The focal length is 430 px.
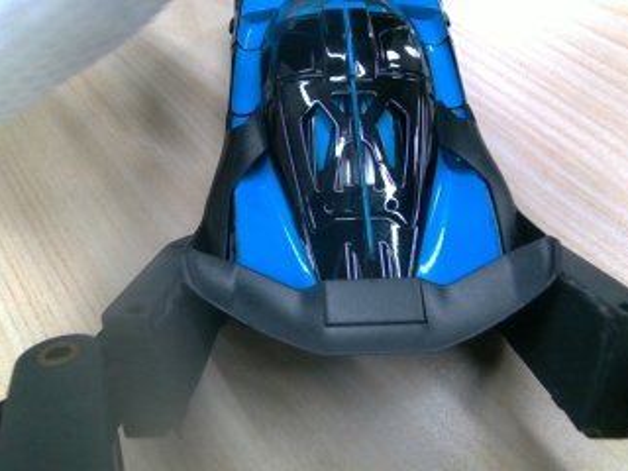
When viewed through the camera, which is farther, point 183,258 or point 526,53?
point 526,53

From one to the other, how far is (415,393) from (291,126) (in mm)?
66

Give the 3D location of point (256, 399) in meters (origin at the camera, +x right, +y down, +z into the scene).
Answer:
(-0.013, 0.037, 0.097)

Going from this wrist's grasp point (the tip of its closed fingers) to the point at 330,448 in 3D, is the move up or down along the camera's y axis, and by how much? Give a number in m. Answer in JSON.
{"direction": "down", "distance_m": 0.038}

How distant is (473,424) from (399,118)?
70 mm

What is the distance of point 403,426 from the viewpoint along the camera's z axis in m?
0.09

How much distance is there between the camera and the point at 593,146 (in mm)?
132

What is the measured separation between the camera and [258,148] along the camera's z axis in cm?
9.1

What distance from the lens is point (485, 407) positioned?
0.311 ft

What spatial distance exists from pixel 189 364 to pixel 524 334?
0.06m

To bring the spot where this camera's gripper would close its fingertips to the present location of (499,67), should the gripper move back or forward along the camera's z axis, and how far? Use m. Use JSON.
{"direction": "forward", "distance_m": 0.038}

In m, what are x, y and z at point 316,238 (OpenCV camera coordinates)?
(0.001, 0.001, 0.084)

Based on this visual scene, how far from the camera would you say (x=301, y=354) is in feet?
0.33

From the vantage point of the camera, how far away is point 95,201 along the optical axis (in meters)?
0.12

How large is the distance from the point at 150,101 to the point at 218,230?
0.296 feet

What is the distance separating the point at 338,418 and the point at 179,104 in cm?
11.1

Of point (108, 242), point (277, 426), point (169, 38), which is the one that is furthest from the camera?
point (169, 38)

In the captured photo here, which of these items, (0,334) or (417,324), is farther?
(0,334)

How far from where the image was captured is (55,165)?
0.434 feet

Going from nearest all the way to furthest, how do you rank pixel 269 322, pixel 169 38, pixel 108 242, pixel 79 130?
pixel 269 322 → pixel 108 242 → pixel 79 130 → pixel 169 38

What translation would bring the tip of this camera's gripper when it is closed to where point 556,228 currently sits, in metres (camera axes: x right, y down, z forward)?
(0.058, -0.010, 0.006)

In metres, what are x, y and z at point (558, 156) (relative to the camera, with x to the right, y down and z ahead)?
(0.076, -0.025, 0.130)

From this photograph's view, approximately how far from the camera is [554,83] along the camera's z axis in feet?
0.48

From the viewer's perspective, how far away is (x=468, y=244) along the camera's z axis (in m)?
0.07

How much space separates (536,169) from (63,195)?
0.14 meters

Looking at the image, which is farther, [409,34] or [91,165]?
[91,165]

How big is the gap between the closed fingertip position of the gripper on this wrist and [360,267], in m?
0.04
